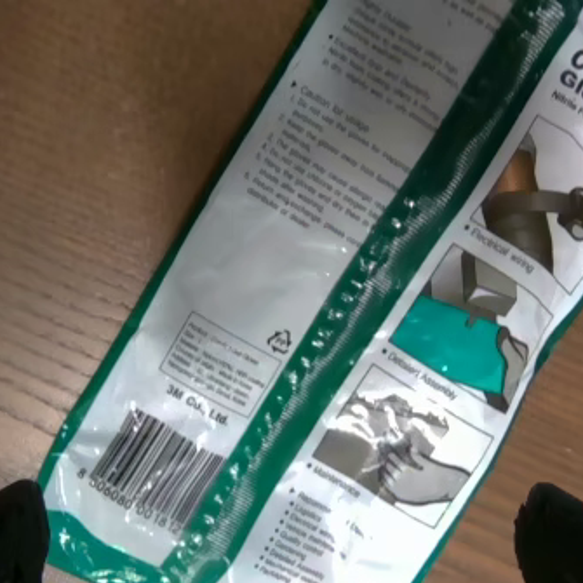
The barcode is where the green glove pack has to end up. Which way does it move, left or right?
Left.
Hey, can you tell me if the barcode is wider than 8.3 centimetres?
Nope.
From what you can see on screen, is the green glove pack up or down from the barcode?
Up.
